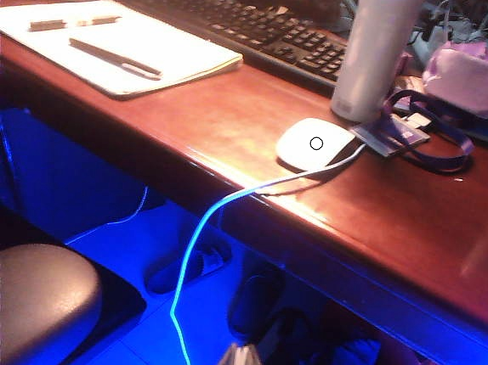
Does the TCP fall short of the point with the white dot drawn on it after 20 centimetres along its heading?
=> yes
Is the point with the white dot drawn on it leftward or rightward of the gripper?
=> right
